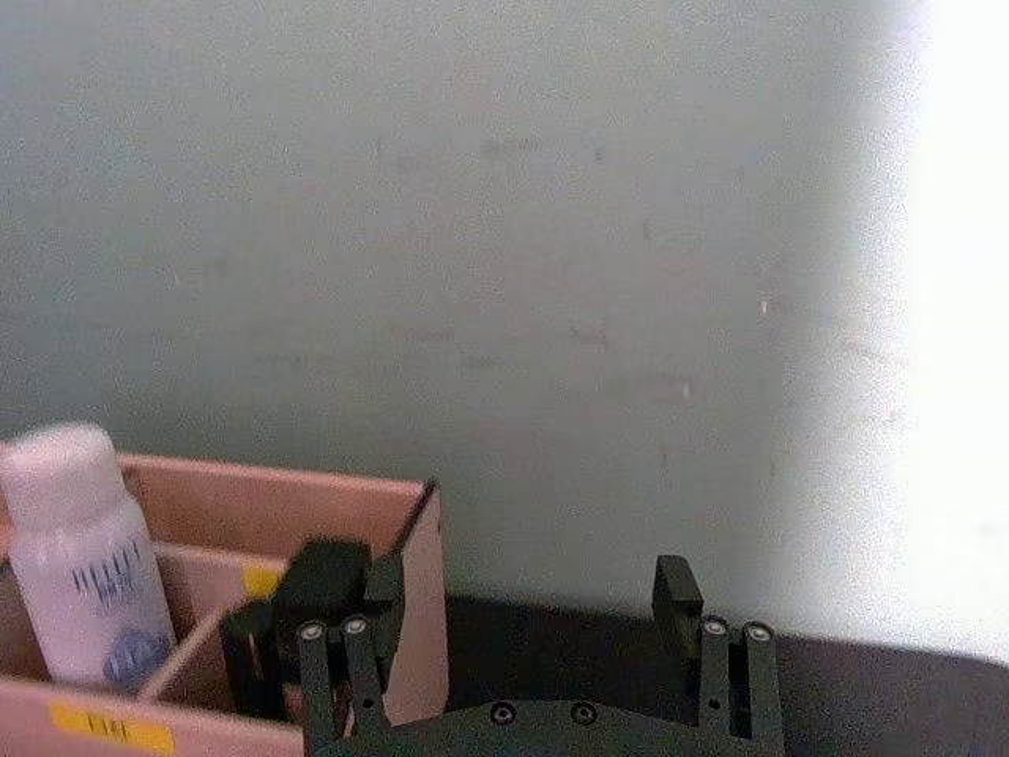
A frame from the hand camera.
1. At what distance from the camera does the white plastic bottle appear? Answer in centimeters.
Around 22.0 cm
